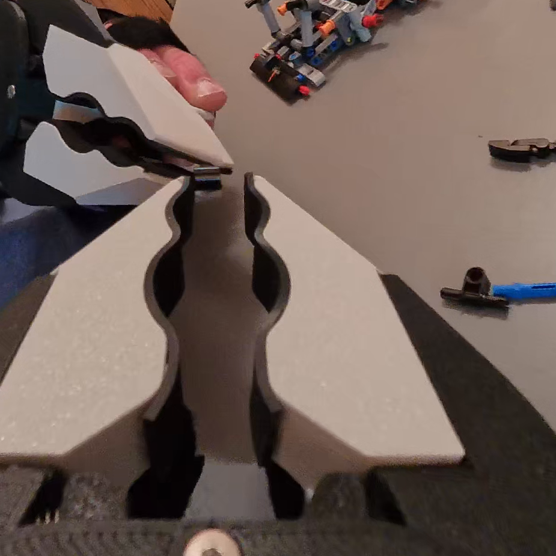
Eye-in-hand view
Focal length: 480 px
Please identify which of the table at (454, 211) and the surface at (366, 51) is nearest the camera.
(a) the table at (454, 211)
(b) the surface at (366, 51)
a

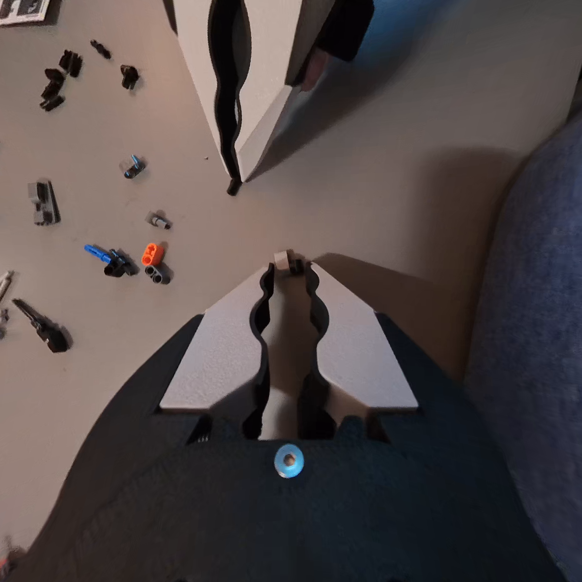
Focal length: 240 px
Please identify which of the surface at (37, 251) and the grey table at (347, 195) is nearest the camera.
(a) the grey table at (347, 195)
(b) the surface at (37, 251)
a

